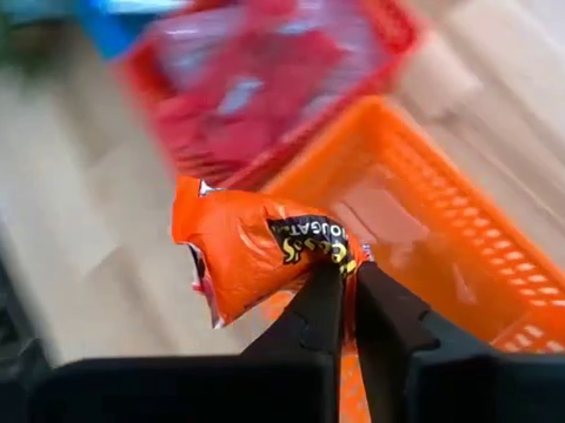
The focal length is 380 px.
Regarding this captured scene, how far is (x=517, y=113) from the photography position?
213mm

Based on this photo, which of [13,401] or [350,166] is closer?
[350,166]

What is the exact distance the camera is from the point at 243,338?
255 millimetres

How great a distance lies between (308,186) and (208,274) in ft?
0.400

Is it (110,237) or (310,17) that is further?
(110,237)

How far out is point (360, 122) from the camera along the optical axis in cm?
19.6

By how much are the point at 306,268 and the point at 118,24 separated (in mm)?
254

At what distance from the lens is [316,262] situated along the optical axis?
3.82 inches

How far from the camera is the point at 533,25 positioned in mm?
216

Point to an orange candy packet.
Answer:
(247, 243)

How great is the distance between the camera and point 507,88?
217 mm

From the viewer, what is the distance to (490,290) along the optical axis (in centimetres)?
20.3

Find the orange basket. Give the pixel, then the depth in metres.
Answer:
(497, 266), 0.191 metres

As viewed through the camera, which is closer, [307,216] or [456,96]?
[307,216]

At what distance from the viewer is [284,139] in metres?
0.204

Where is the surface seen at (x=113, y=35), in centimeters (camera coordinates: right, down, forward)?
(-11.0, -11.6, 26.0)

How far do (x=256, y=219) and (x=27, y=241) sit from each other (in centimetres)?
31.3

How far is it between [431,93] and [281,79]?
9.5cm

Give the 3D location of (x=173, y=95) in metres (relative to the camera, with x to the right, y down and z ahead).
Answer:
(-0.068, -0.073, 0.248)
